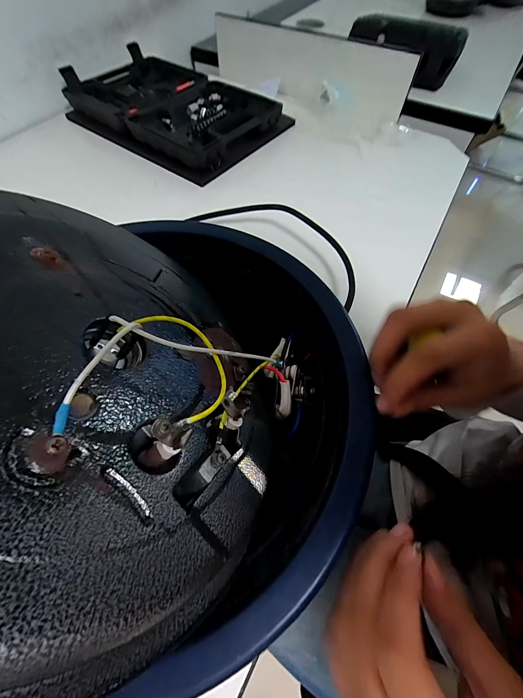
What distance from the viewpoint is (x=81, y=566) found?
98 mm

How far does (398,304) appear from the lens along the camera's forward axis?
94.1cm

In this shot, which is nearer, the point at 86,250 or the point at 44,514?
the point at 44,514

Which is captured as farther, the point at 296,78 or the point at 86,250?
the point at 296,78

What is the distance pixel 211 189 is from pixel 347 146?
10.28 inches

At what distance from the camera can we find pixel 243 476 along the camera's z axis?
0.172 m

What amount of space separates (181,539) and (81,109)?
2.259 ft

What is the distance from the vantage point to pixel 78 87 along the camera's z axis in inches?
20.60

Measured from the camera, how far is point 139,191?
1.498 ft

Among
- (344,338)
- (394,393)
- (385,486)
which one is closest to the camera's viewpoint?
(394,393)

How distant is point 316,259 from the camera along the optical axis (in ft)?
1.201

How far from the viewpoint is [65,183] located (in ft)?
1.632

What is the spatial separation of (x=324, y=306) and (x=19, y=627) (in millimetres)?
208

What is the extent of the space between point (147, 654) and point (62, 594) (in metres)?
0.054

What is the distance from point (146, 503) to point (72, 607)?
0.037m

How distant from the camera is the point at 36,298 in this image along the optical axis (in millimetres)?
142

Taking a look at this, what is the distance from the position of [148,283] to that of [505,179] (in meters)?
2.616

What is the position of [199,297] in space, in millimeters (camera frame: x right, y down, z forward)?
(-51, -43, 241)

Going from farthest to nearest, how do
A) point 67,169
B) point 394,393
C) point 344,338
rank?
point 67,169 > point 344,338 > point 394,393

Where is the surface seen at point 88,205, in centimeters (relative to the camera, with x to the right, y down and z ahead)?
(-28.2, -23.5, 47.5)

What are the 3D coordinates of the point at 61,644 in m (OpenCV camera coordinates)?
(-0.060, 0.088, 0.087)

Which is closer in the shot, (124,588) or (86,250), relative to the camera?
(124,588)

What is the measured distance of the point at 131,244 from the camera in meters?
0.218
